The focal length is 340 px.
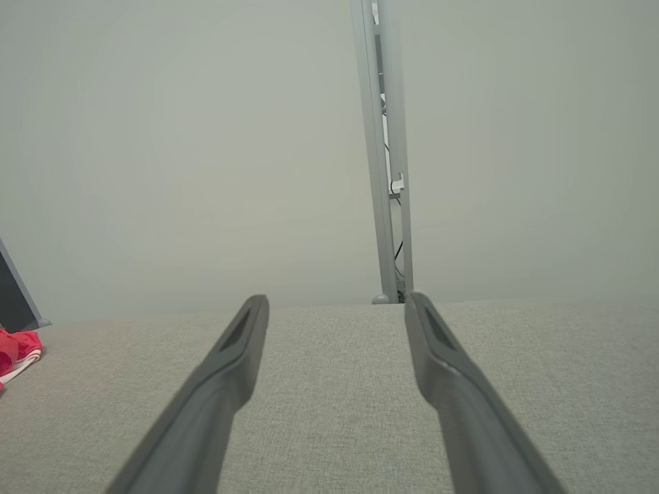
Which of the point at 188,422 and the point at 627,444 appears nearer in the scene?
the point at 188,422

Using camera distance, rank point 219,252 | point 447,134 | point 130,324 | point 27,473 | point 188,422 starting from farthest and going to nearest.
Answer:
point 219,252, point 447,134, point 130,324, point 27,473, point 188,422

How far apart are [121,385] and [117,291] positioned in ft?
1.964

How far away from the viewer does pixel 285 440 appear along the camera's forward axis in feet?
0.817

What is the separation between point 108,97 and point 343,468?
80.2cm

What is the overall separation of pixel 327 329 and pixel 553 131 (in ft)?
1.730

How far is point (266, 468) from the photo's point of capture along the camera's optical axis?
0.749 ft

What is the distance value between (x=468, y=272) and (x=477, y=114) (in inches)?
11.95

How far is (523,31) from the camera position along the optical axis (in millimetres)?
560

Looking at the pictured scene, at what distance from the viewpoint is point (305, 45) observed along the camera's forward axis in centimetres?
62.5

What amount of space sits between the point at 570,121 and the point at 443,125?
0.690ft

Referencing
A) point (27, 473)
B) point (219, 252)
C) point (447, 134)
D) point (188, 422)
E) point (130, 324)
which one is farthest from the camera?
point (219, 252)

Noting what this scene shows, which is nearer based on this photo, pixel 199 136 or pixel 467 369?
pixel 467 369

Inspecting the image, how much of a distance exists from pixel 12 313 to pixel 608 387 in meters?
2.055

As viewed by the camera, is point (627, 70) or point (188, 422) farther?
point (627, 70)

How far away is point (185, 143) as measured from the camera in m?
0.709

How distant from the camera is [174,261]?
31.54 inches

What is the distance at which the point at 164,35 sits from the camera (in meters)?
0.649

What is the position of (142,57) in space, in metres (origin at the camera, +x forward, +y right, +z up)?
(0.667, -0.357, 0.360)

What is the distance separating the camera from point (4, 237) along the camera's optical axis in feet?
2.798

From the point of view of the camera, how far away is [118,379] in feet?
1.192

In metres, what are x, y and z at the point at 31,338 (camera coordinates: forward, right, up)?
(0.464, -0.423, -0.130)

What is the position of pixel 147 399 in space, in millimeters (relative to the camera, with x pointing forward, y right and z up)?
(320, -178, -149)
